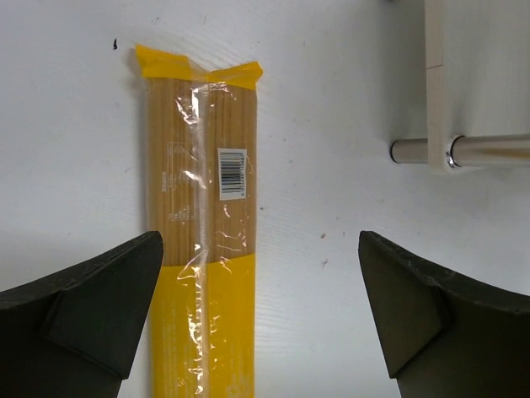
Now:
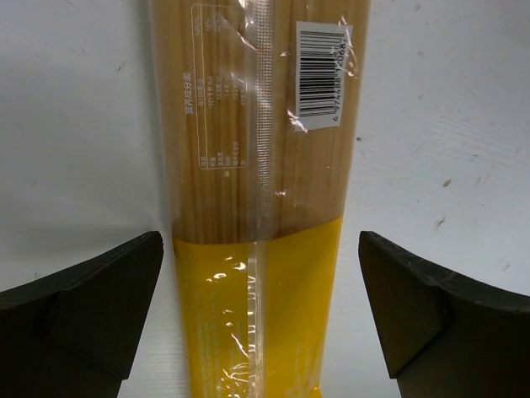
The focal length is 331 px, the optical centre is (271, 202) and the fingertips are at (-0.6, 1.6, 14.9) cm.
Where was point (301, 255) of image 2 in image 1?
[229, 275]
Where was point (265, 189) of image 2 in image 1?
[204, 231]
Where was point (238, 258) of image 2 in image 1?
[190, 274]
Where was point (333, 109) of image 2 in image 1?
[240, 189]
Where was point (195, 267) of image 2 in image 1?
[163, 282]
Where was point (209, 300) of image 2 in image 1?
[171, 306]
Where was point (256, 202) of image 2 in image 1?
[200, 239]
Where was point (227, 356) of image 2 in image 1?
[182, 352]
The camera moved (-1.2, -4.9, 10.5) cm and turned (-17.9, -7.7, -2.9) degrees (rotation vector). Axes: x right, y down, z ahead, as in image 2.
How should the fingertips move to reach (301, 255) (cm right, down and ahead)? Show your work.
Same point in image 1: (229, 275)
Lens distortion: small
Corrected for the turn = (229, 275) rotated by (17.9, 7.7, 2.9) degrees = (273, 169)
Disparity in y = 169 − 255 = -86 px
Pixels from centre = 169 − 202 = -33 px
Depth = (focal length × move down − pixels from centre × move ahead) / disparity = (331 × (-4.9) − (-33) × 10.5) / (-86) = (-1621.9 − (-346.5)) / (-86) = -1275.4 / (-86) = 14.8 cm
Right of the camera = (x − centre x) × depth / focal length = (301 − 271) × 14.8 / 331 = 1.3 cm
Down from the camera = (y − centre y) × depth / focal length = (255 − 202) × 14.8 / 331 = 2.4 cm
Offset = (right, down, depth) − fingertips = (1.3, 2.4, 14.8) − (-0.6, 1.6, 14.9) = (1.9, 0.8, -0.1) cm
Would the fingertips close on that exact spot? yes
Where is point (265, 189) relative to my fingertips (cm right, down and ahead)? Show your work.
Same point in image 1: (204, 231)
Lens distortion: small
Corrected for the turn = (204, 231) rotated by (17.9, 7.7, 2.9) degrees = (250, 124)
Disparity in y = 124 − 189 = -65 px
Pixels from centre = 124 − 202 = -78 px
Depth = (focal length × move down − pixels from centre × move ahead) / disparity = (331 × (-4.9) − (-78) × 10.5) / (-65) = (-1621.9 − (-819)) / (-65) = -802.9 / (-65) = 12.4 cm
Right of the camera = (x − centre x) × depth / focal length = (265 − 271) × 12.4 / 331 = -0.2 cm
Down from the camera = (y − centre y) × depth / focal length = (189 − 202) × 12.4 / 331 = -0.5 cm
Offset = (right, down, depth) − fingertips = (-0.2, -0.5, 12.4) − (-0.6, 1.6, 14.9) = (0.4, -2.1, -2.5) cm
Would the fingertips close on that exact spot? no
